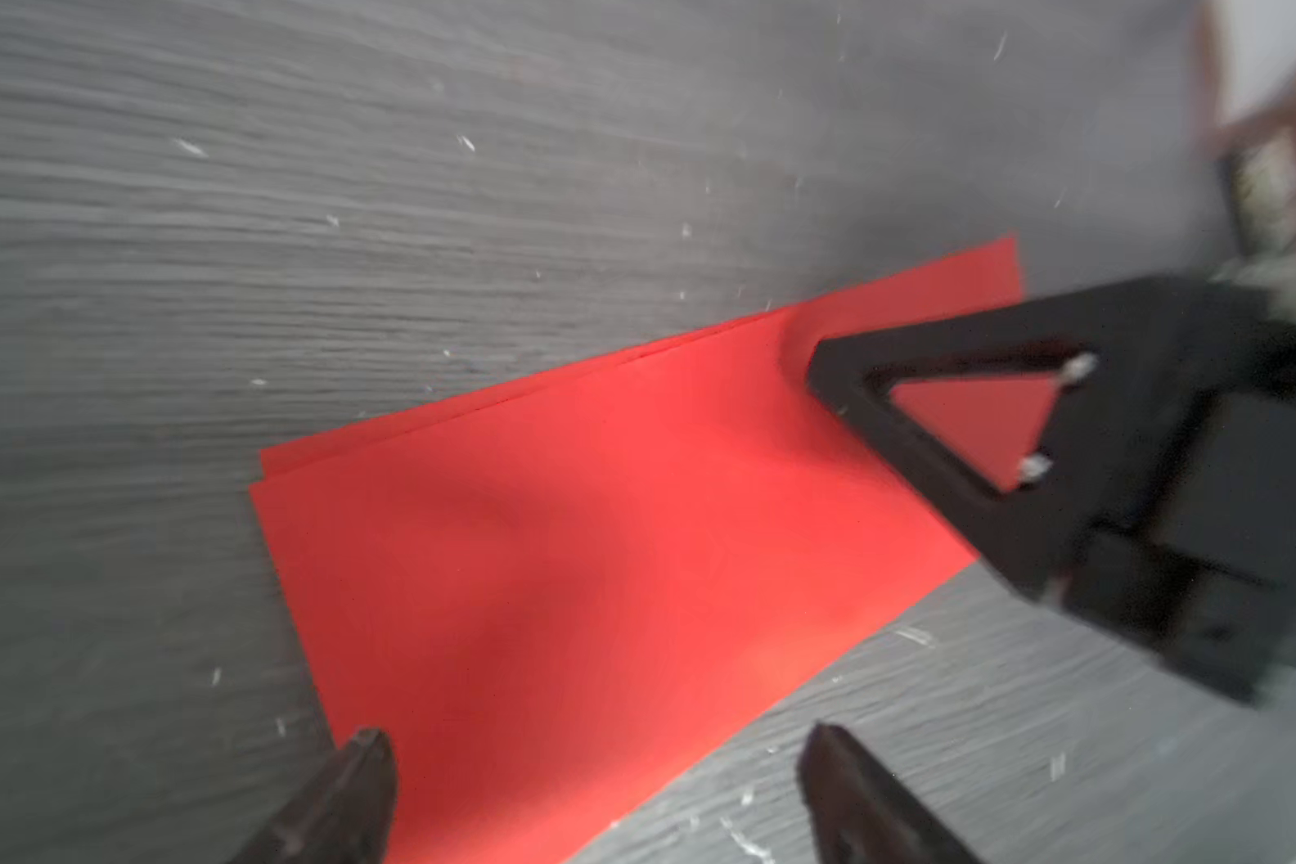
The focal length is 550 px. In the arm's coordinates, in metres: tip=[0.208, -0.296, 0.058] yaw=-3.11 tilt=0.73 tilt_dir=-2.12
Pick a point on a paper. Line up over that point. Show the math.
Paper: at (556, 573)
Where the gripper would land: (508, 693)
Gap right in the image ≈ 0.012 m
Gap up in the image ≈ 0.027 m
Image right, in the arm's axes = (cos(yaw), sin(yaw)) = (cos(-3.11), sin(-3.11)) = (-1.000, -0.032)
Image up, in the arm's axes = (-sin(yaw), cos(yaw)) = (0.032, -1.000)
Move = gap right · image right + gap up · image up = 0.012 · (-1.000, -0.032) + 0.027 · (0.032, -1.000) = (-0.011, -0.027) m
Target = tip + move = (0.208, -0.296) + (-0.011, -0.027) = (0.197, -0.323) m
Distance to move = √((-0.011)² + (-0.027)²) = 0.029 m
Lined up before the move (within 0.02 m)? 0.029 ≥ 0.02, so no
